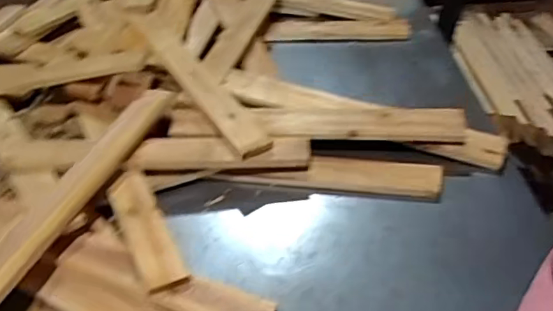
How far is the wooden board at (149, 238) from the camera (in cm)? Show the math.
Opposite edges: (119, 177), (169, 286)
Real span ≈ 17.5 cm
Apparent span = √((169 - 119)² + (286 - 177)²) = 120 px
Focal length ≈ 490 px
Depth = focal length × real span / apparent span = 490 × 17.5 / 120 = 71.5 cm
